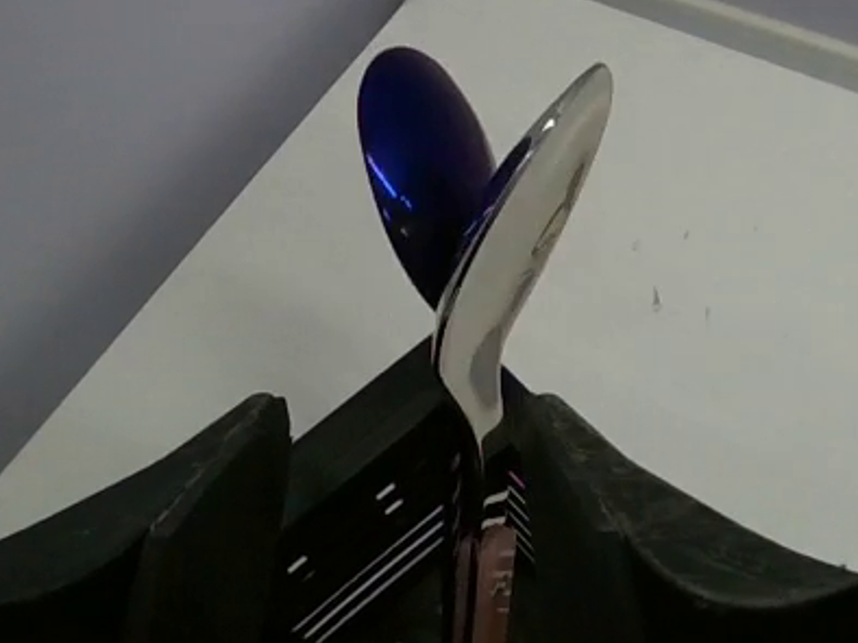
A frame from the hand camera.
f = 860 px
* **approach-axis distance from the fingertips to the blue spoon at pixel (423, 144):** 0.041 metres.
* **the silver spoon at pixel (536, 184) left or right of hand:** Right.
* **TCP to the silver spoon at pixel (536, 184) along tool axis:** 0.024 metres.
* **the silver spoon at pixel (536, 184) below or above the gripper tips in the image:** Above.
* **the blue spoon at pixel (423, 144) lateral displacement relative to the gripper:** 0.004 metres right.
